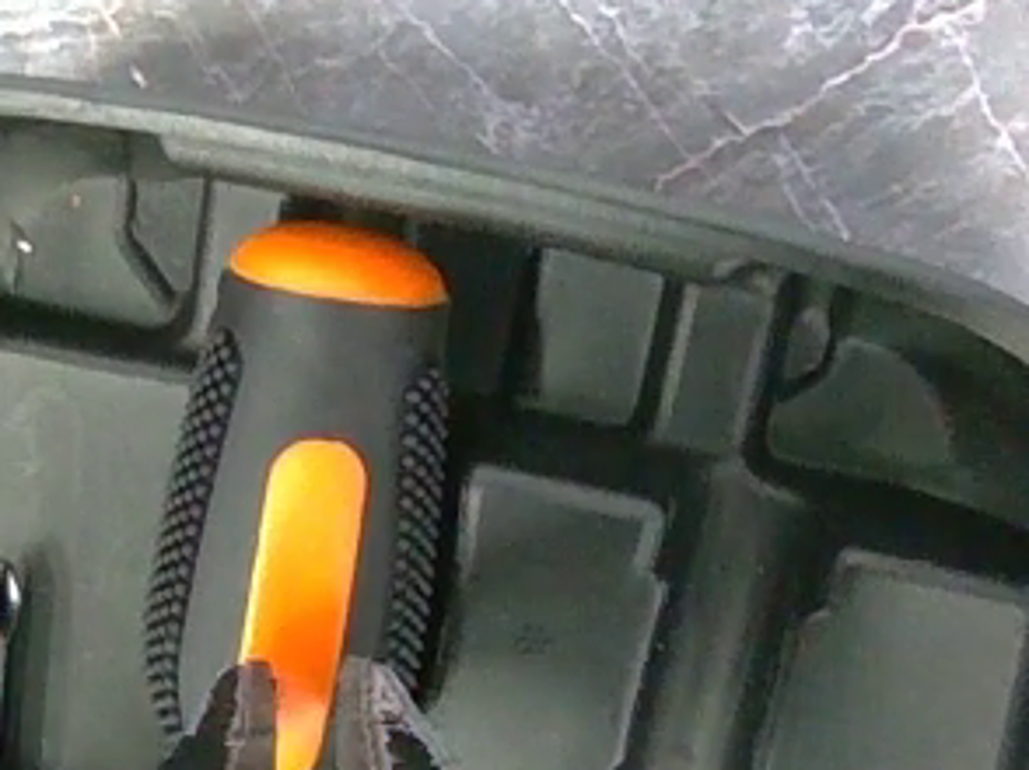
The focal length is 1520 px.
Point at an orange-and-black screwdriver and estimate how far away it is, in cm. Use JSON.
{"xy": [302, 505], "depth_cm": 15.1}
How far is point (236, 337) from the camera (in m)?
0.154
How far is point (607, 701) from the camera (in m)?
0.157
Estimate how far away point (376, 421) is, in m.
0.152
